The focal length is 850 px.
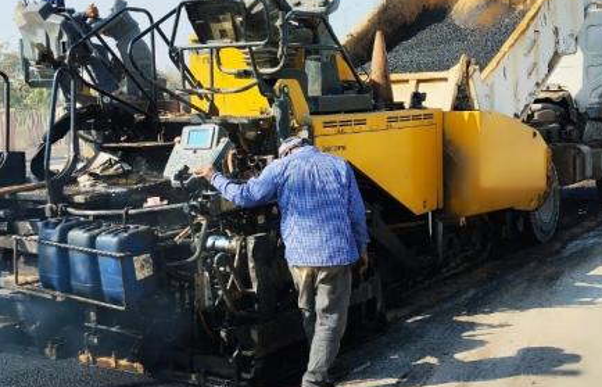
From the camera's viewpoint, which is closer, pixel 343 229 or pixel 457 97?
pixel 343 229

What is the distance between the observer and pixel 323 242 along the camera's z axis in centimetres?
475

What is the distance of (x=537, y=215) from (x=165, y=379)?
16.6ft

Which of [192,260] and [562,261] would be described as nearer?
[192,260]

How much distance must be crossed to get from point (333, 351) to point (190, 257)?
3.20ft

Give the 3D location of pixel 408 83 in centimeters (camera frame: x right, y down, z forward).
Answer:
(104, -106, 818)

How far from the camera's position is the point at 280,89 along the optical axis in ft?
18.3

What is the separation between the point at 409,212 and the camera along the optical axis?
7.01 m

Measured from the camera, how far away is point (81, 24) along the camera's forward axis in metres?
5.77

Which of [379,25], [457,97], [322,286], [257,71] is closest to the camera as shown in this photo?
[322,286]

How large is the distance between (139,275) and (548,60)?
5882mm

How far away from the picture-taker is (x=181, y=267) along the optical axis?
4863 mm

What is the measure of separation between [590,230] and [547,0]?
2.70 m

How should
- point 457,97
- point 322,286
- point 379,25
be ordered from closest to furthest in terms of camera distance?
point 322,286 → point 457,97 → point 379,25

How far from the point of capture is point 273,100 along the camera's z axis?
566 centimetres

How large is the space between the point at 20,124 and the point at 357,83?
62.3ft

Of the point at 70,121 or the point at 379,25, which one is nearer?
the point at 70,121

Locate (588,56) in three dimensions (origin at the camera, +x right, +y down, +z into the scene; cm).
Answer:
(387, -185, 1134)

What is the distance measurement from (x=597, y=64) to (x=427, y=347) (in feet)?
23.4

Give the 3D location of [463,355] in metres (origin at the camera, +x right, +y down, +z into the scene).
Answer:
(1.03, 1.03, 5.39)

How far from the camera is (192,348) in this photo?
5159 mm

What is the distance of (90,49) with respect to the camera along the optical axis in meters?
5.83

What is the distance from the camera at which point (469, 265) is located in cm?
807
